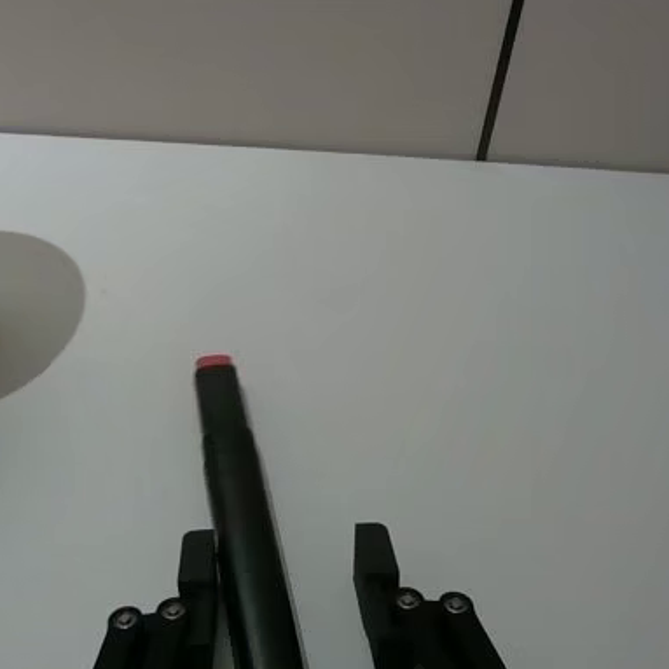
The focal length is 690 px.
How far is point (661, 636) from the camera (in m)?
0.18
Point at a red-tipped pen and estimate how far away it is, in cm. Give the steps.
Position in the image: (236, 470)
Endpoints: (216, 530), (273, 521)
Size in the image = √((273 - 216)² + (530 - 521)²) = 58 px
Physical size ≈ 1.4 cm
Depth = focal length × physical size / size in the image = 690 × 1.4 / 58 = 16.7 cm
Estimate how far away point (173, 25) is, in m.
0.29
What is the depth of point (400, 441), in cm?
22.0
